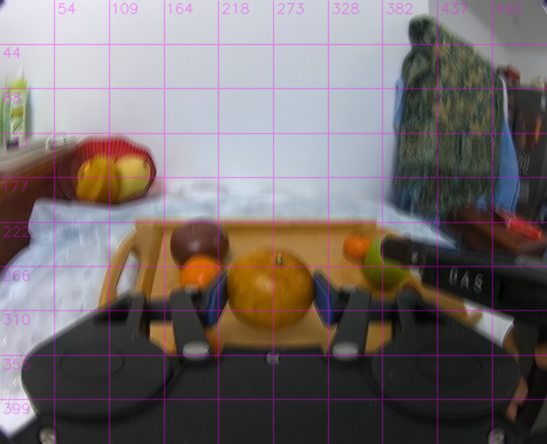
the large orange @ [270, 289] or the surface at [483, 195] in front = The large orange @ [270, 289]
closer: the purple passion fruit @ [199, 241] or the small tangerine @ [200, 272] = The small tangerine
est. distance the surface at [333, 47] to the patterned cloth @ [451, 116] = 17.2 inches
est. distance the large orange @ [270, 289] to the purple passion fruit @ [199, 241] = 5.9 inches
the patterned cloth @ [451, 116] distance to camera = 24.8 inches
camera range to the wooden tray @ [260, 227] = 14.6 inches
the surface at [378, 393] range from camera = 1.7 inches
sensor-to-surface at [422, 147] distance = 25.6 inches
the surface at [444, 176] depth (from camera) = 26.8 inches
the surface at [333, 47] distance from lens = 23.2 inches
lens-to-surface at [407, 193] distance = 27.1 inches
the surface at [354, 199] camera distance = 27.8 inches
